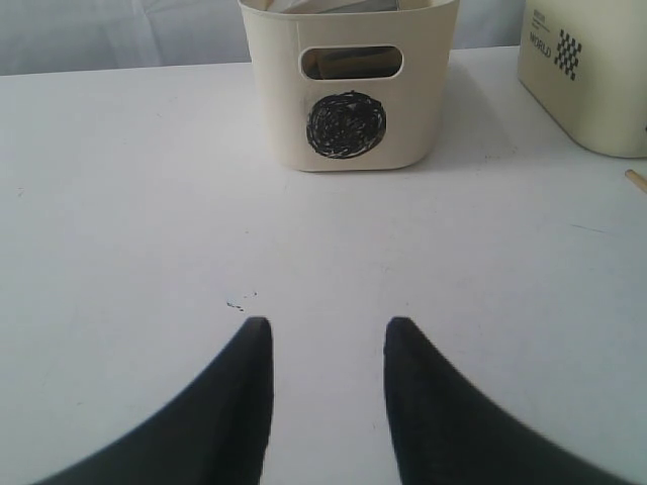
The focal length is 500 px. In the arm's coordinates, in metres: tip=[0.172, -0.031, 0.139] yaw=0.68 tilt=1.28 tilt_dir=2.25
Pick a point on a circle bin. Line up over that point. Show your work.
Circle bin: at (346, 124)
Going straight down, the gripper lands: below the image
Error right in the image: about 0.019 m
Error up in the image: about 0.304 m
Image right, in the arm's axes = (cos(yaw), sin(yaw)) = (cos(0.68), sin(0.68)) = (0.778, 0.629)
Image up, in the arm's axes = (-sin(yaw), cos(yaw)) = (-0.629, 0.778)
Move = error right * image right + error up * image up = 0.019 * (0.778, 0.629) + 0.304 * (-0.629, 0.778) = (-0.176, 0.248) m
Target = tip + move = (0.172, -0.031) + (-0.176, 0.248) = (-0.004, 0.217) m
Length of the move = sqrt((-0.176)^2 + 0.248^2) = 0.304 m
Lined up before moving (within 0.02 m)? 0.304 >= 0.02, so no
